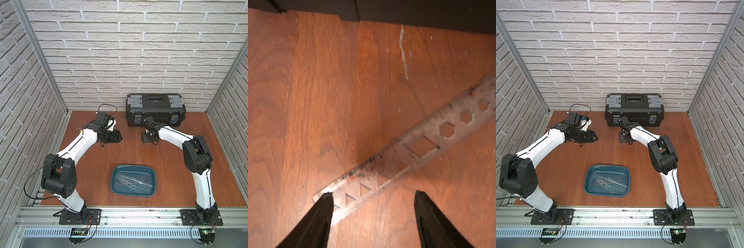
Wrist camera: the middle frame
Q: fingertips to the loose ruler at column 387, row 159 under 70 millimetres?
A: Yes.
